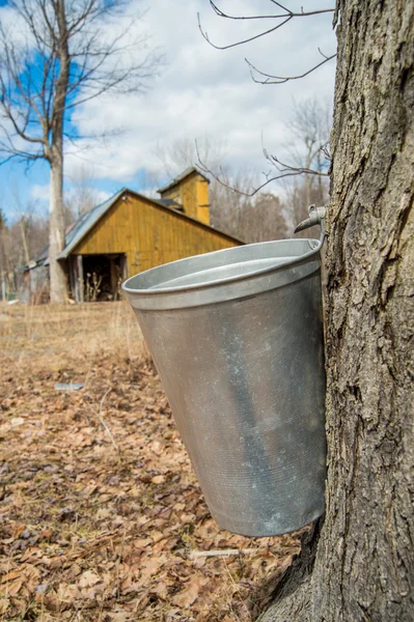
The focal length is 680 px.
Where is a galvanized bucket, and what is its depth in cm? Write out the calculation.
Position in the image: (244, 376)
Edge pixels: (221, 252), (275, 534)
Apparent size = √((275 − 221)² + (534 − 252)²) = 287 px
True size ≈ 34.7 cm
Depth = focal length × true size / apparent size = 680 × 34.7 / 287 = 82.2 cm
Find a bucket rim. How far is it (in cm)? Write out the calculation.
Position in the image: (225, 279)
Edge pixels: (126, 291), (321, 246)
Apparent size = √((321 − 126)² + (291 − 246)²) = 200 px
True size ≈ 24.0 cm
Depth = focal length × true size / apparent size = 680 × 24.0 / 200 = 81.6 cm
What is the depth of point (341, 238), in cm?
81.5
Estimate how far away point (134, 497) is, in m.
0.956
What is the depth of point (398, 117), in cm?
80.1
